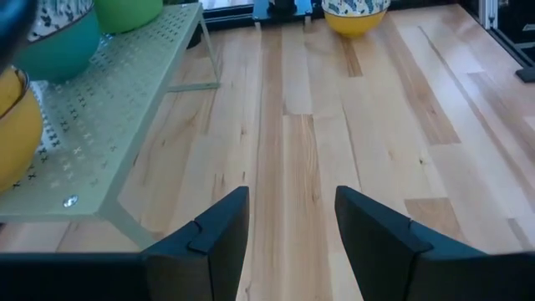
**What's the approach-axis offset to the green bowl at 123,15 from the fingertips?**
25.4 centimeters

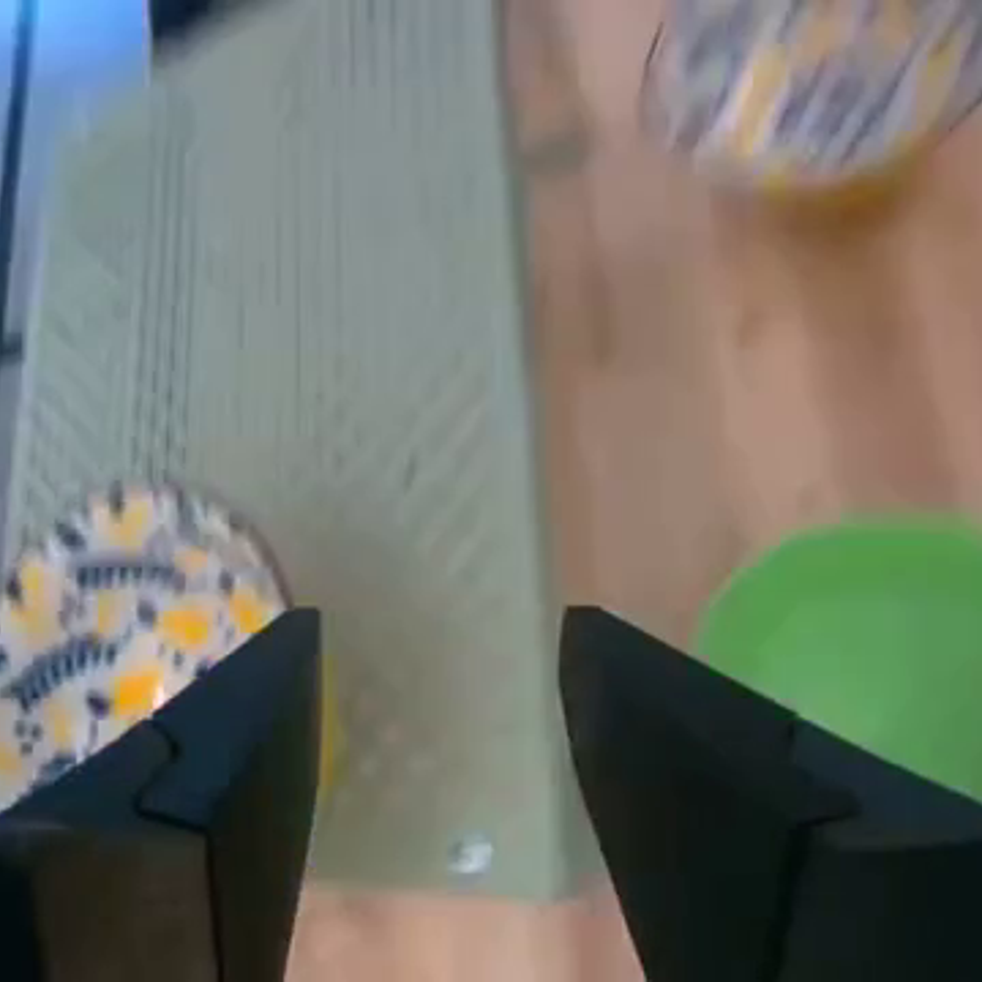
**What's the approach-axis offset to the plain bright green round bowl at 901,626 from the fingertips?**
16.6 centimeters

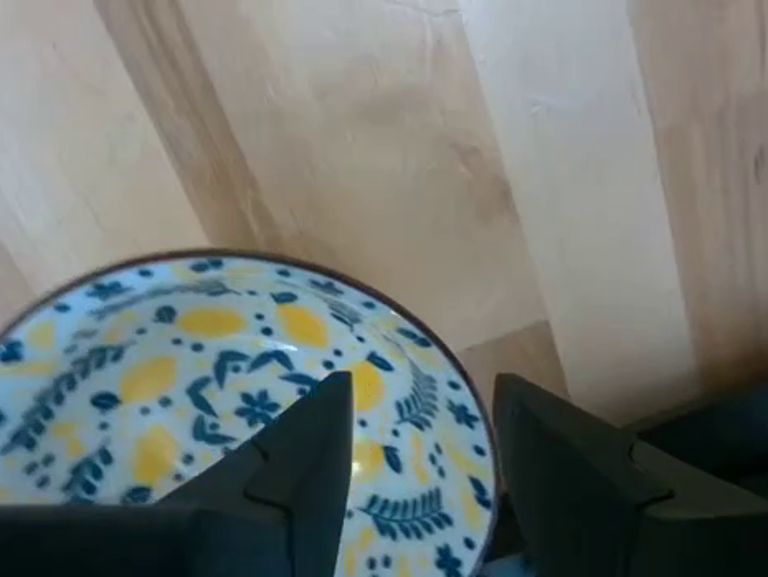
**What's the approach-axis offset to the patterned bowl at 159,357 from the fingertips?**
3.4 centimeters

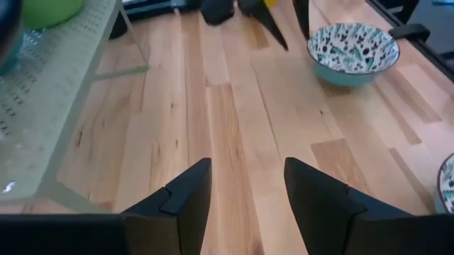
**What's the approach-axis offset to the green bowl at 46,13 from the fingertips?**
22.7 centimeters

